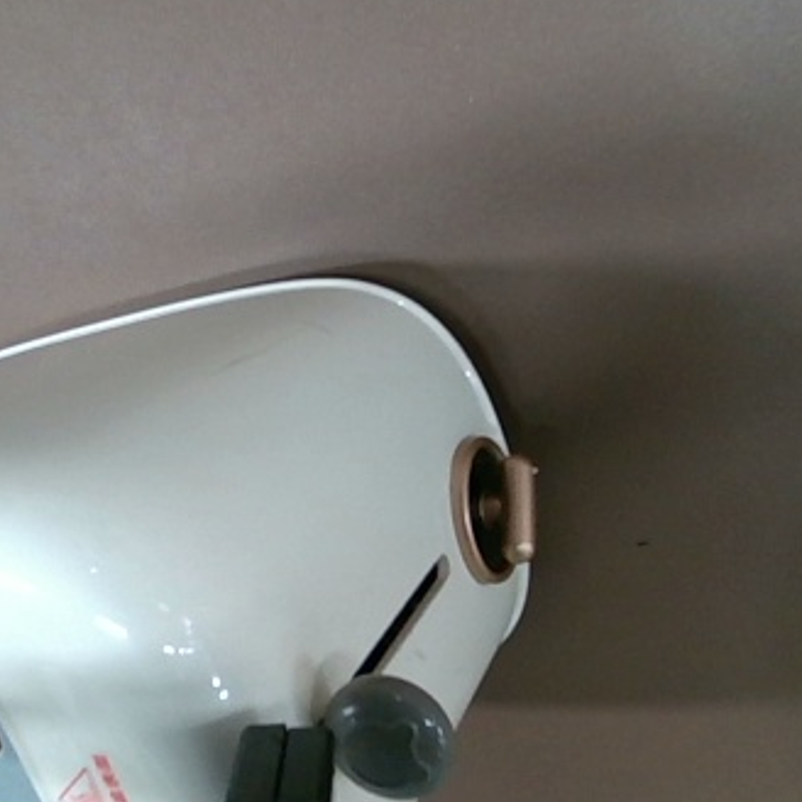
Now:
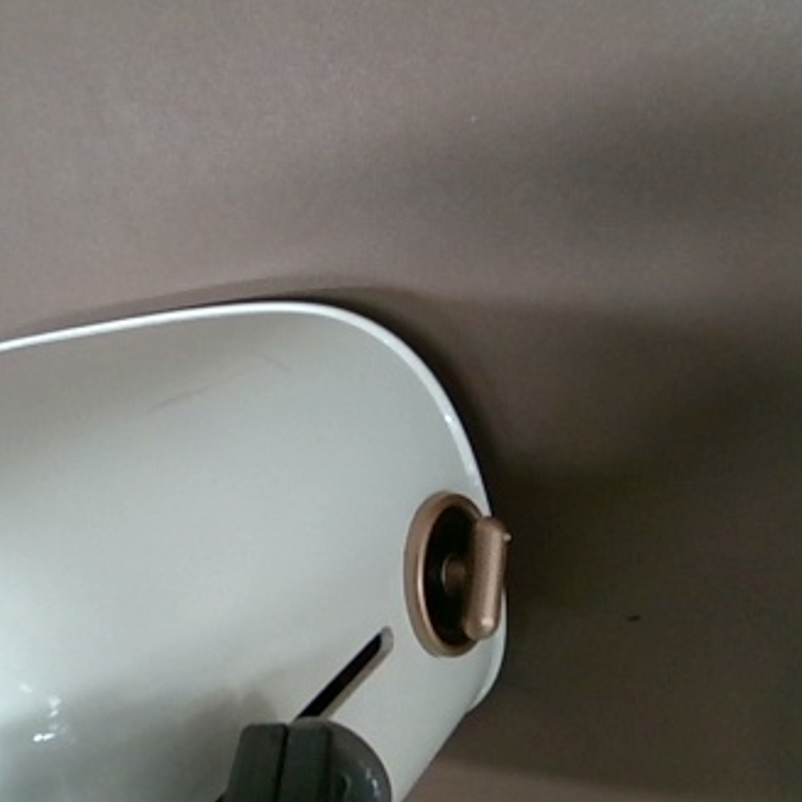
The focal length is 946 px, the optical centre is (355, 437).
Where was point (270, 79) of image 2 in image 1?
[274, 76]
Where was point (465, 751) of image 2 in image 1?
[489, 694]
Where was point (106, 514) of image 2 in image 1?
[207, 456]
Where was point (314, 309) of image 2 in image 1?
[335, 283]
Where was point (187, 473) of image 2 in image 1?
[265, 420]
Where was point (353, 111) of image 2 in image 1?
[356, 100]
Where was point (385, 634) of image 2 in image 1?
[442, 562]
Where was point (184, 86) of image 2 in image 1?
[189, 88]
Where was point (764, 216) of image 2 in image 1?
[737, 167]
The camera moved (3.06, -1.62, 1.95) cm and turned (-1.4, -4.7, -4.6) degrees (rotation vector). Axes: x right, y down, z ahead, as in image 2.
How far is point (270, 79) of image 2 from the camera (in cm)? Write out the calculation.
In image 1: (274, 76)
Lens distortion: small
With the camera's turn undone = (274, 76) rotated by (1.4, 4.7, 4.6) degrees = (382, 48)
Shift in x = 382 − 270 = 112 px
Pixels from centre = 382 − 355 = 27 px
Depth = (focal length × move right − pixels from centre × move ahead) ÷ shift = (946 × 3.06 − 27 × 1.95) ÷ 112 = (2894.76 − 52.65) ÷ 112 = 2842.11 ÷ 112 = 25.4 cm
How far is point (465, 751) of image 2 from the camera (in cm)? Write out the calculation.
In image 1: (489, 694)
Lens distortion: small
With the camera's turn undone = (489, 694) rotated by (1.4, 4.7, 4.6) degrees = (548, 686)
Shift in x = 548 − 465 = 83 px
Pixels from centre = 548 − 355 = 193 px
Depth = (focal length × move right − pixels from centre × move ahead) ÷ shift = (946 × 3.06 − 193 × 1.95) ÷ 83 = (2894.76 − 376.35) ÷ 83 = 2518.41 ÷ 83 = 30.3 cm
